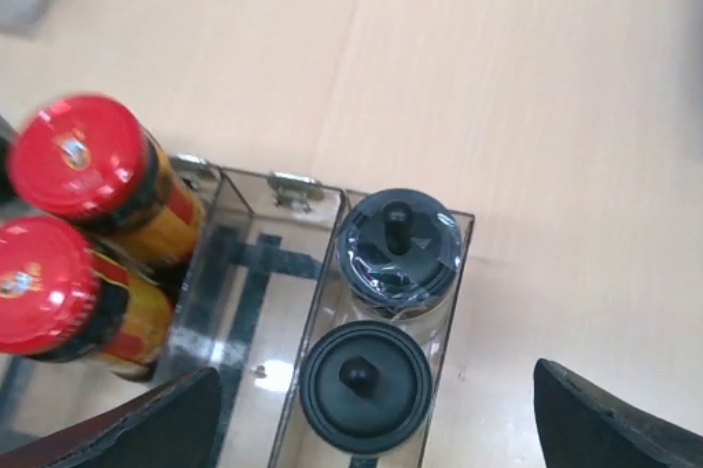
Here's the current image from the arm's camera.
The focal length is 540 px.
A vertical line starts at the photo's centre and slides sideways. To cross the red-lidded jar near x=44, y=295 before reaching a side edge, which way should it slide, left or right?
left
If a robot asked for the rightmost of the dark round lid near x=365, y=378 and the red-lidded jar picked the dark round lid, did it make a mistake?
no
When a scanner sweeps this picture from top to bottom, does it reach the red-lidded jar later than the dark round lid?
no
